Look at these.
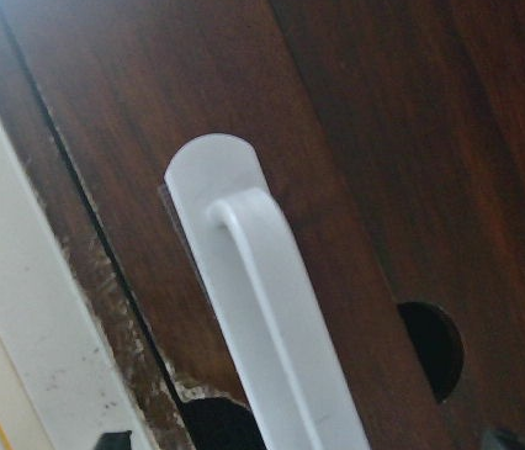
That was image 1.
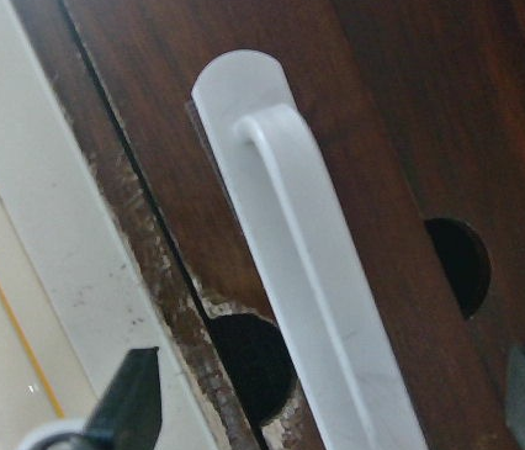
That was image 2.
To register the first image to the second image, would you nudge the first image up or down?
Up.
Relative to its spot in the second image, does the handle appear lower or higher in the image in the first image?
Lower.
